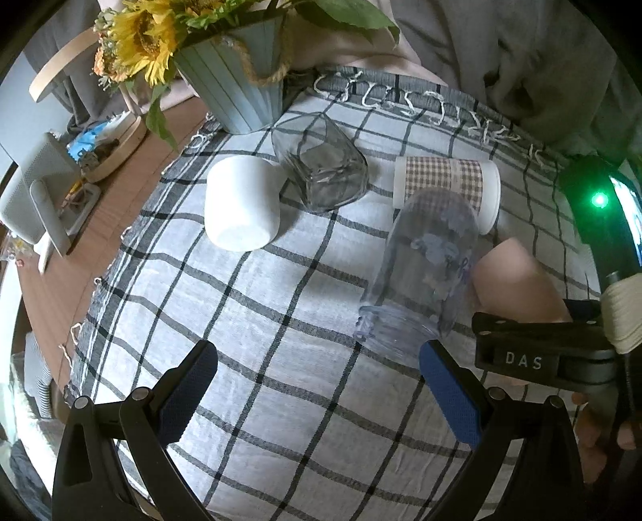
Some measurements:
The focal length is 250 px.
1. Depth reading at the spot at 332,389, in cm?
17 centimetres.
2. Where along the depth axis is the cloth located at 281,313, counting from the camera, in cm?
20 centimetres.
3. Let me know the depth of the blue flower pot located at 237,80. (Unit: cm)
21 centimetres.
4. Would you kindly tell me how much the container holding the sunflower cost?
I'm sorry, but the photo can't show what that container cost.
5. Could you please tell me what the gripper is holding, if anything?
The gripper doesn't appear to be holding anything, as its jaws are open over the checked cloth.
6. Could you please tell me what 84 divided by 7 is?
It's 12.
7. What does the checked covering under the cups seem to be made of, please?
Woven fabric
